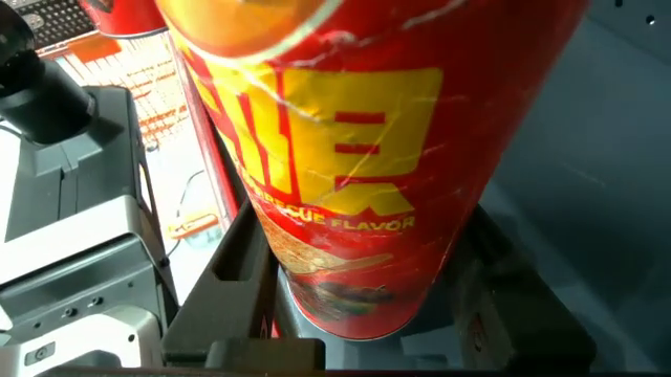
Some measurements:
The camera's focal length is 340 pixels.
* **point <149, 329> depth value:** 11.4in
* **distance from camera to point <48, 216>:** 13.6in
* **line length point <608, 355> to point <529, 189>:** 3.6in
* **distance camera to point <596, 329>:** 6.4in
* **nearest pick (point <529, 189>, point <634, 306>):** point <634, 306>
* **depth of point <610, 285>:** 6.8in
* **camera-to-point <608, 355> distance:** 6.2in
